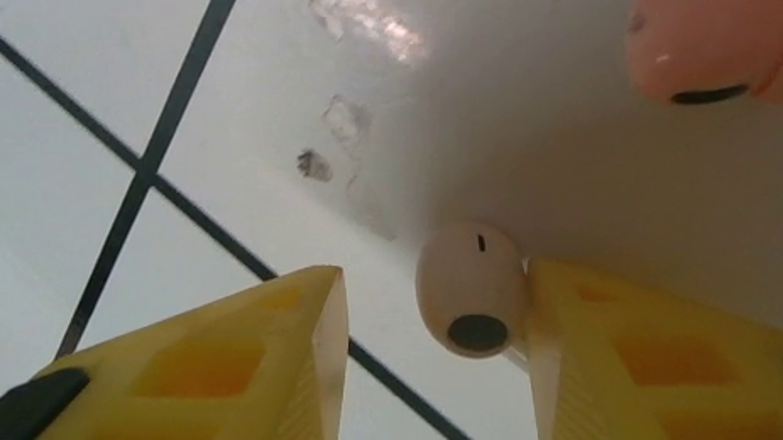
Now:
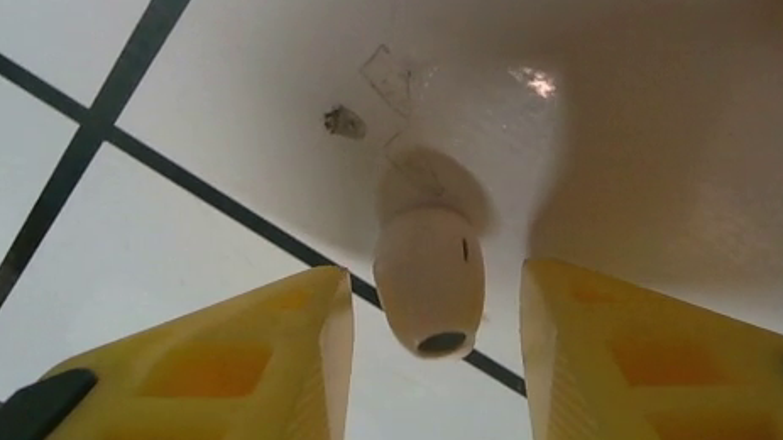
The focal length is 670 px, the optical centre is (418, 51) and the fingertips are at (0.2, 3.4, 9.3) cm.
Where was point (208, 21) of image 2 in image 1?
[218, 80]
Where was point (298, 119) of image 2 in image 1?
[281, 163]
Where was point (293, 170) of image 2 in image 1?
[280, 212]
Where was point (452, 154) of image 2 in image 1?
[398, 196]
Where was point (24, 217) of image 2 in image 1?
[95, 261]
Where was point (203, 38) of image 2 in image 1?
[215, 94]
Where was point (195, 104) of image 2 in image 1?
[210, 151]
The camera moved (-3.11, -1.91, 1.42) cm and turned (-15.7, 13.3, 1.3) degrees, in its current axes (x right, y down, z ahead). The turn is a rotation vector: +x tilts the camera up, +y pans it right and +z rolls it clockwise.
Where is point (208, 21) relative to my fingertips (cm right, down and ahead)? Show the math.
Same point in image 1: (218, 80)
Lens distortion: small
Without the rotation = (218, 80) rotated by (15.7, -13.3, -1.3) degrees = (22, -107)
Parallax in x = 22 - 208 = -186 px
Pixels from centre = 22 - 418 = -396 px
Depth = (focal length * move right - pixels from centre * move ahead) / parallax = (670 * (-3.11) - (-396) * 1.42) / (-186) = (-2083.7 - (-562.32)) / (-186) = -1521.38 / (-186) = 8.2 cm
Right of the camera = (x - centre x) * depth / focal length = (208 - 418) * 8.2 / 670 = -2.6 cm
Down from the camera = (y - centre y) * depth / focal length = (21 - 51) * 8.2 / 670 = -0.4 cm
From the fingertips = (right, down, depth) - fingertips = (-2.6, -0.4, 8.2) - (0.2, 3.4, 9.3) = (-2.8, -3.8, -1.1) cm
Would the fingertips close on that exact spot? no
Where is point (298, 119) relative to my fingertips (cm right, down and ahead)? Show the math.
Same point in image 1: (281, 163)
Lens distortion: small
Without the rotation = (281, 163) rotated by (15.7, -13.3, -1.3) degrees = (110, -16)
Parallax in x = 110 - 298 = -188 px
Pixels from centre = 110 - 418 = -308 px
Depth = (focal length * move right - pixels from centre * move ahead) / parallax = (670 * (-3.11) - (-308) * 1.42) / (-188) = (-2083.7 - (-437.36)) / (-188) = -1646.34 / (-188) = 8.8 cm
Right of the camera = (x - centre x) * depth / focal length = (298 - 418) * 8.8 / 670 = -1.6 cm
Down from the camera = (y - centre y) * depth / focal length = (119 - 51) * 8.8 / 670 = 0.9 cm
From the fingertips = (right, down, depth) - fingertips = (-1.6, 0.9, 8.8) - (0.2, 3.4, 9.3) = (-1.8, -2.5, -0.5) cm
Would the fingertips close on that exact spot? no
